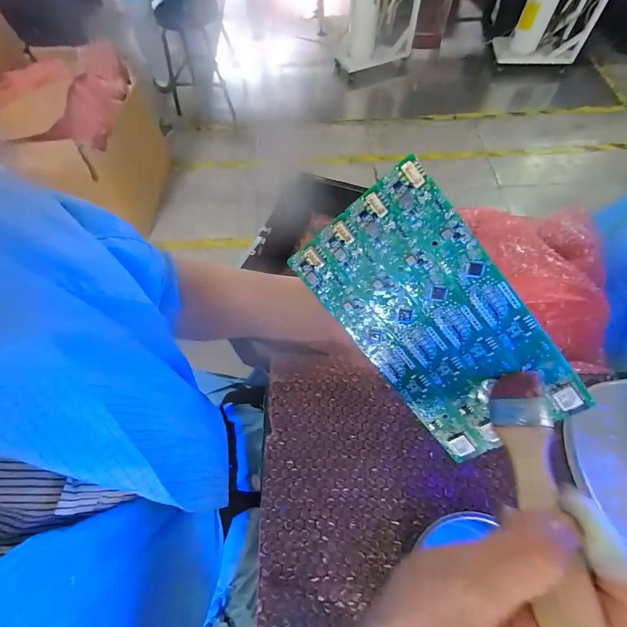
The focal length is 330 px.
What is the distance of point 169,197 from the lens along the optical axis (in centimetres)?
183.1

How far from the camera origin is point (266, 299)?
0.33 metres

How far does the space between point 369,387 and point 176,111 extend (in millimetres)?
2402

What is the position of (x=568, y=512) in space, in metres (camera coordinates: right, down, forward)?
(0.109, 0.085, 0.142)

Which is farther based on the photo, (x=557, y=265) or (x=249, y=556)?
(x=557, y=265)

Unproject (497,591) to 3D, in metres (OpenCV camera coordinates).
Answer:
(0.069, 0.104, 0.124)

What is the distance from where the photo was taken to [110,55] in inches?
53.52

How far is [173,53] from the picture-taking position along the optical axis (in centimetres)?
200.4

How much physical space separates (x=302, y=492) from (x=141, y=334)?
25.3 cm

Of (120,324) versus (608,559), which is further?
(120,324)

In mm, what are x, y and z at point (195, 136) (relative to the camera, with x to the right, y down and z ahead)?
(-710, -1063, 1995)

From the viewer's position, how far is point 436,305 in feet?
0.73

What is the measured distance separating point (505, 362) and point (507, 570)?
0.13m

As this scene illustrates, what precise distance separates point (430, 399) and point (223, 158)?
2.06 m

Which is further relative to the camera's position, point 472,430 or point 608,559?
point 472,430

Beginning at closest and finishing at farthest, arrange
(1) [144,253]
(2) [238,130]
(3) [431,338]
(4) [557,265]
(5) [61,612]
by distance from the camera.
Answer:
1. (5) [61,612]
2. (3) [431,338]
3. (1) [144,253]
4. (4) [557,265]
5. (2) [238,130]

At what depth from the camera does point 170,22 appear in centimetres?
187.0

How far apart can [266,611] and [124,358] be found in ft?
0.95

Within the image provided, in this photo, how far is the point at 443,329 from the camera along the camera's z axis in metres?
0.23

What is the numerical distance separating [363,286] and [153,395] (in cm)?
16.7

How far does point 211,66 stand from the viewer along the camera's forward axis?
1.94 meters

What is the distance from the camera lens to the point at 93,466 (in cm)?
18.5

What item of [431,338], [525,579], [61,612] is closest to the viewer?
[525,579]
